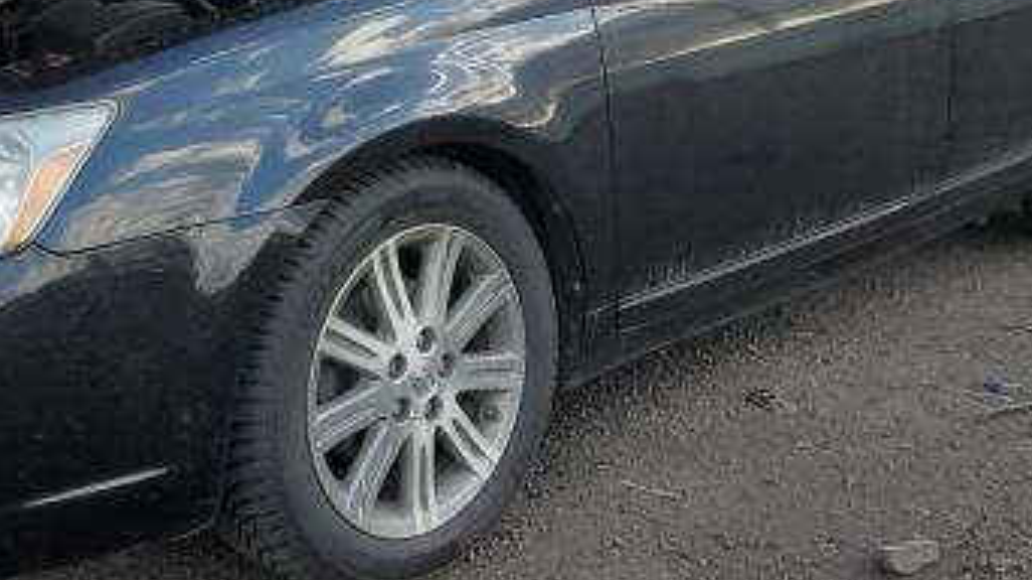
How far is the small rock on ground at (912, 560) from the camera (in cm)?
287.7
